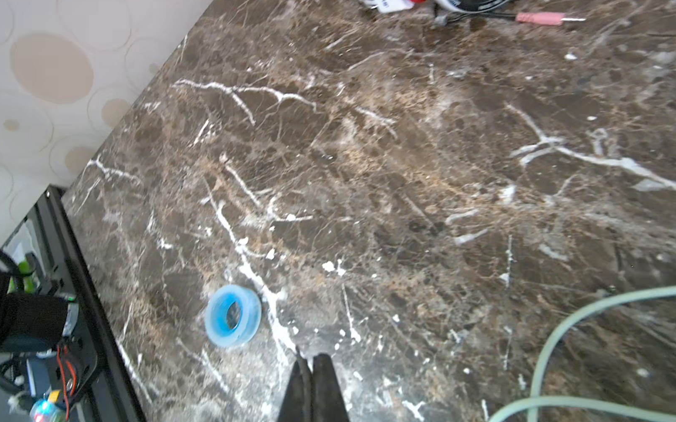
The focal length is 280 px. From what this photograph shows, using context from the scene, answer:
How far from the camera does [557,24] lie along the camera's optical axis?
252 mm

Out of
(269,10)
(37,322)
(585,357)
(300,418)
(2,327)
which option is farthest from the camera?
(269,10)

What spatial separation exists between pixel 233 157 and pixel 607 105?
1.129ft

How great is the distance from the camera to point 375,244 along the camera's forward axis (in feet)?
0.791

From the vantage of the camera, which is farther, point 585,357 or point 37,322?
point 37,322

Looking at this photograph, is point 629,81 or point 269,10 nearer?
point 629,81

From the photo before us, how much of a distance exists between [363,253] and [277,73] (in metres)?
0.259

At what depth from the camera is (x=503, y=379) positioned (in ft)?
0.605

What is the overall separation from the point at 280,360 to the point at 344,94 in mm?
256

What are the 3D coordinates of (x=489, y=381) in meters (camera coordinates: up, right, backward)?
(-0.099, 0.093, -0.186)

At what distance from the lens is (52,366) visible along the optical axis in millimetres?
309

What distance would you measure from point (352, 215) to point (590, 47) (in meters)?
0.223

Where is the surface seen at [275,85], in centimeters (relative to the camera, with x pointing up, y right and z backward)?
(15.3, -8.2, -35.9)

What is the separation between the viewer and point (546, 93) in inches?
9.38

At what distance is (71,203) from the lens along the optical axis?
444mm

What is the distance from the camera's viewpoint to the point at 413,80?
0.941 ft

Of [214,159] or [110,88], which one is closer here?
[214,159]

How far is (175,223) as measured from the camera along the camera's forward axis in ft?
1.098

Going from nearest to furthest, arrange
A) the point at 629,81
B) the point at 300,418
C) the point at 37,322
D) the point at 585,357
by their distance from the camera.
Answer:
the point at 300,418 → the point at 585,357 → the point at 629,81 → the point at 37,322

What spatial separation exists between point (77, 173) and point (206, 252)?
447 mm

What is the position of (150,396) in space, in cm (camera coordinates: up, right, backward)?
(-17.1, -18.6, -26.3)

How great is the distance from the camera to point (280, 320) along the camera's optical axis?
0.245m

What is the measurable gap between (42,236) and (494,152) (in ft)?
2.169
